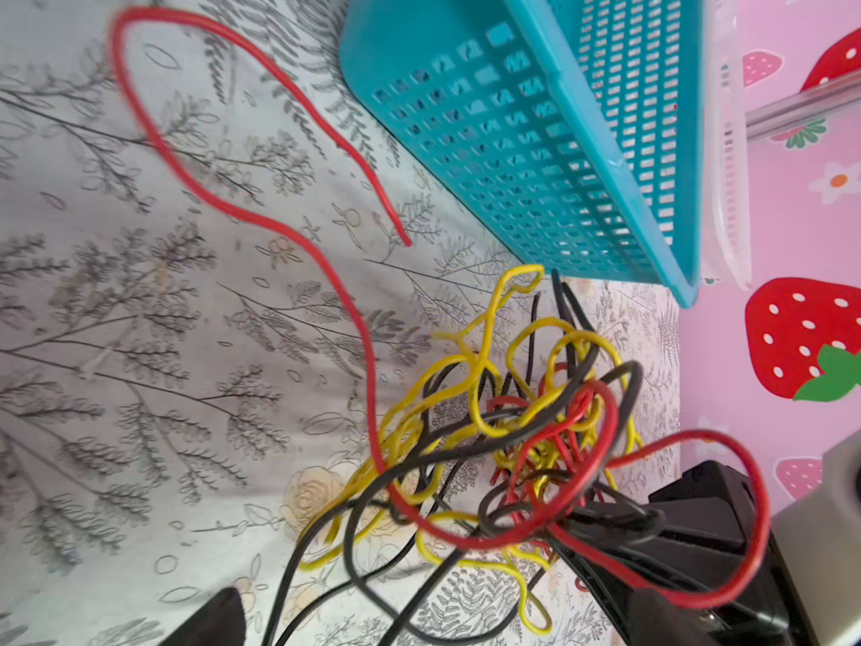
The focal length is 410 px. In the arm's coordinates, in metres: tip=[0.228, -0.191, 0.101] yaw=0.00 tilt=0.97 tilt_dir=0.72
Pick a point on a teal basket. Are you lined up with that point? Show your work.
Teal basket: at (463, 79)
Spot straight below the gripper: (254, 538)
Offset right in the image ~ 0.041 m
Offset up in the image ~ 0.163 m
Image right, in the arm's axes = (cos(yaw), sin(yaw)) = (cos(0.00), sin(0.00)) = (1.000, 0.000)
Image up, in the arm's axes = (-sin(yaw), cos(yaw)) = (0.000, 1.000)
Move = offset right * image right + offset up * image up = 0.041 * (1.000, 0.000) + 0.163 * (0.000, 1.000) = (0.041, 0.163) m
Target = tip + move = (0.228, -0.191) + (0.041, 0.163) = (0.269, -0.028) m
Length of the move = sqrt(0.041**2 + 0.163**2) = 0.168 m
Lined up (within 0.02 m)? 0.168 >= 0.02, so no
